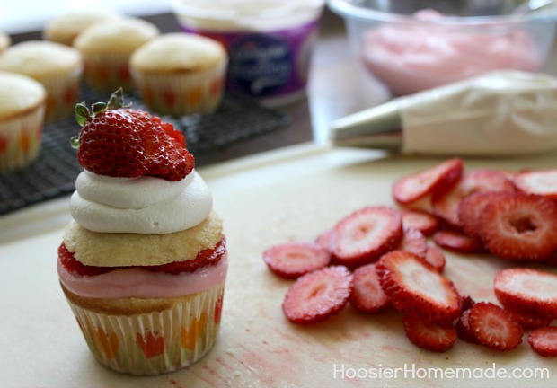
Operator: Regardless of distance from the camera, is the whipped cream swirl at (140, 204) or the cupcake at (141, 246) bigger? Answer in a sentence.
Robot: Comparing the whipped cream swirl at (140, 204) with the cupcake at (141, 246) by longest dimension, the larger is the cupcake.
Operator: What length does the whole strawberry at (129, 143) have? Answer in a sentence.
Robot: The estimated length of the whole strawberry at (129, 143) is 2.0 inches.
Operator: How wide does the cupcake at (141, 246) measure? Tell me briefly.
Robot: Width-wise, the cupcake at (141, 246) comes in at 2.7 inches.
